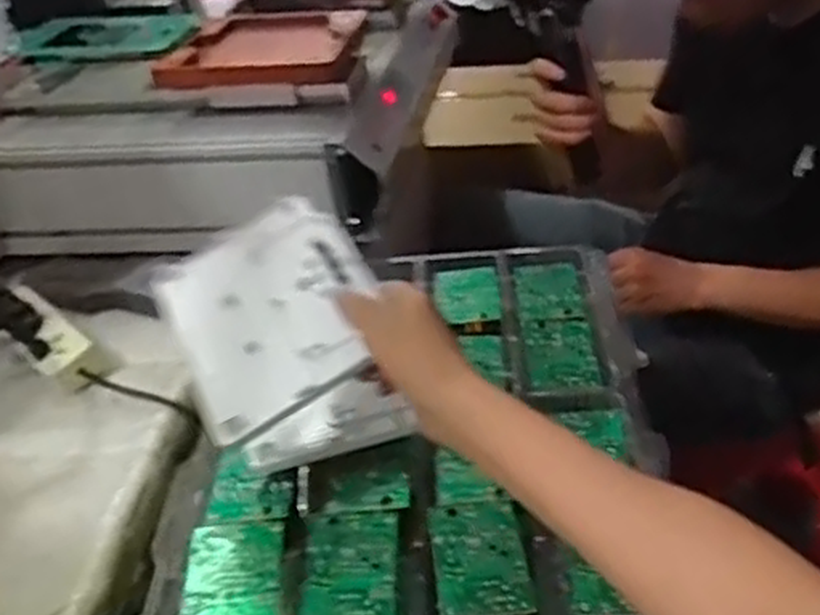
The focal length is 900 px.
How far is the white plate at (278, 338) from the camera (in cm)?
61.9
